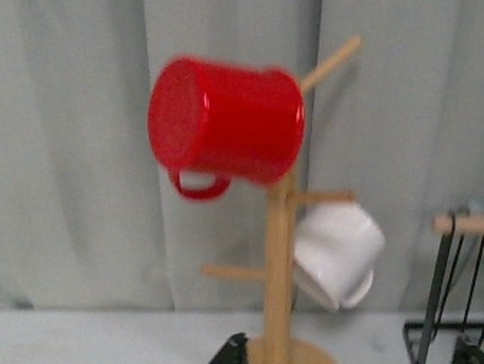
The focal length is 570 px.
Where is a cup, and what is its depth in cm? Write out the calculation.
Position in the image: (224, 121)
Endpoints: (148, 122), (301, 143)
Size in the image = √((301 − 148)² + (143 − 122)²) = 154 px
True size ≈ 9.2 cm
Distance = focal length × true size / size in the image = 570 × 9.2 / 154 = 34.1 cm
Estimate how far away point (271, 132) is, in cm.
33.1
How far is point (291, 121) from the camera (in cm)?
33.7
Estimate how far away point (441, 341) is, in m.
0.568
